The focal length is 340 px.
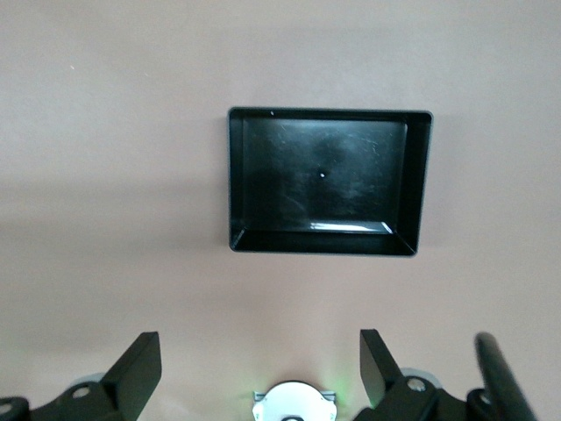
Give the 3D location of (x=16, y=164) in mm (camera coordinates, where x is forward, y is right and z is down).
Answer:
(674, -535, -95)

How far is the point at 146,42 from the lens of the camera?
609 millimetres

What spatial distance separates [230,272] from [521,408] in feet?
2.117

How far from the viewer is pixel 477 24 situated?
22.59 inches

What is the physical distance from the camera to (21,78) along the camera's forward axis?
63.4 centimetres

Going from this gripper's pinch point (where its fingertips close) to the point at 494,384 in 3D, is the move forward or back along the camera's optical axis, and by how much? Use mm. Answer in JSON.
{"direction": "back", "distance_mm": 25}

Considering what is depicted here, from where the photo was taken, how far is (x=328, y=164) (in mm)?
645

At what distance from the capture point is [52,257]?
723 millimetres

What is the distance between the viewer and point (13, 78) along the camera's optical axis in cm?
63.5

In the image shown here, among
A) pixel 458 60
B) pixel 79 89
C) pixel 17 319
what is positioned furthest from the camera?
pixel 17 319

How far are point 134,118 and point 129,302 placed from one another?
392 mm

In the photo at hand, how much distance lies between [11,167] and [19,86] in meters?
0.160

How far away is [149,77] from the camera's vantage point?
62.3 cm

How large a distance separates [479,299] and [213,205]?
0.578 meters

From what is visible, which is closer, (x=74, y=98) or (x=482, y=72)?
(x=482, y=72)

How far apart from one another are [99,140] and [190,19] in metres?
0.286

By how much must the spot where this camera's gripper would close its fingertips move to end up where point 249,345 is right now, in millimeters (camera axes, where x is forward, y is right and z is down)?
(587, -63, 236)

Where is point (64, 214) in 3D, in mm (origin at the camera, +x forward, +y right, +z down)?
(697, -452, 5)

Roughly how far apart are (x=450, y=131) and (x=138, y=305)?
72.8 cm

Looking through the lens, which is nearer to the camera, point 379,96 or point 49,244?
point 379,96

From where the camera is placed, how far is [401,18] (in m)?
0.578

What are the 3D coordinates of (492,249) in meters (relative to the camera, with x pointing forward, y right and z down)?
(0.667, 0.415, 0.075)

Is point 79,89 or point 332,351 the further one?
point 332,351

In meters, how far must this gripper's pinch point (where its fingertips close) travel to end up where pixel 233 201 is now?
0.479

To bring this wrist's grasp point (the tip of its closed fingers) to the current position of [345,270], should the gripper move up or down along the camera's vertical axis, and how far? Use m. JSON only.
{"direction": "down", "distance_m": 0.060}

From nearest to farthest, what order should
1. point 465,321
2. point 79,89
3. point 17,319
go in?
1. point 79,89
2. point 465,321
3. point 17,319

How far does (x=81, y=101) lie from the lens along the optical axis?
639mm
